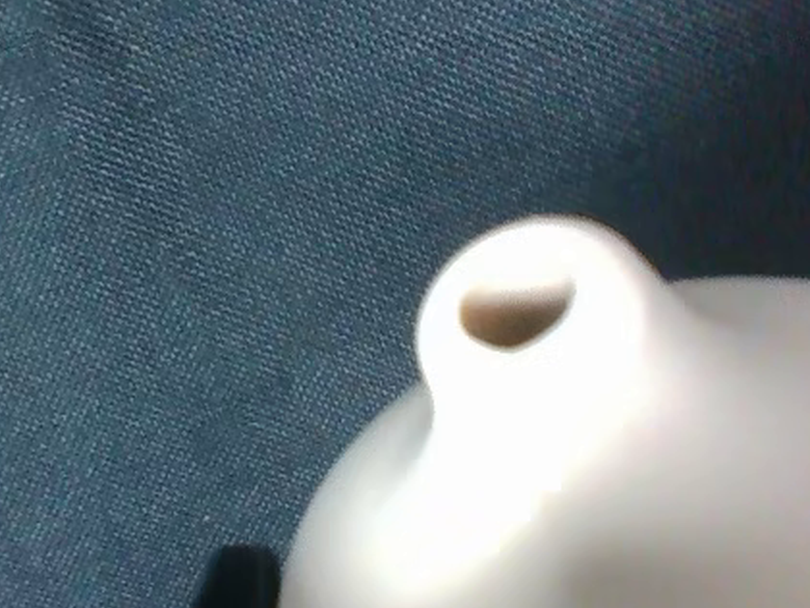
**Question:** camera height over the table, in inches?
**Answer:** 10.1 inches

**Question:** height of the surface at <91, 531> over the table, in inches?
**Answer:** 0.0 inches

